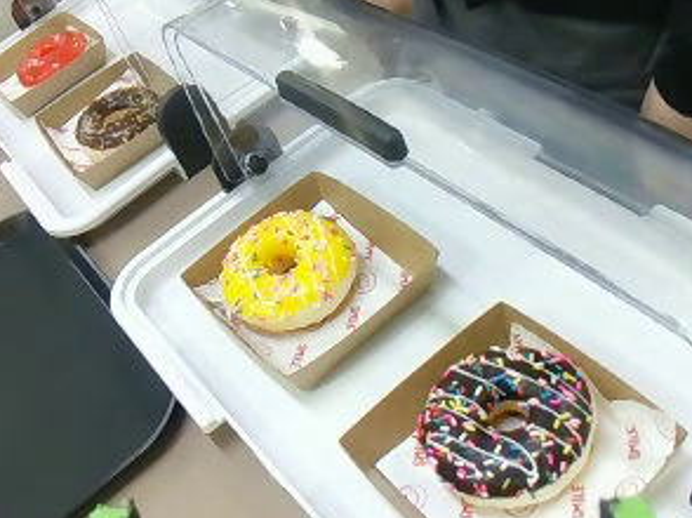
Please tell me the depth of the point at (415, 248) as seen from the camera. In cm, please.
53.2 cm

For the log: distance between the point at (415, 248) and the point at (208, 335) in cm?
16.5 cm

What depth does the camera see the point at (271, 236) at in cm?
57.0 cm

From the camera, how far is the point at (264, 335) in cm?
55.1 cm

What depth does the camera see the point at (474, 248) at in cm?
55.4 cm

Guess how far the point at (544, 5) is from the lens. In cm, please.
61.5 cm

Along the viewing direction, how far away is the point at (97, 95) in cm?
87.2 cm

How far apart, point to point, are the point at (474, 248) and the point at (264, 335) in cm?
14.7 cm

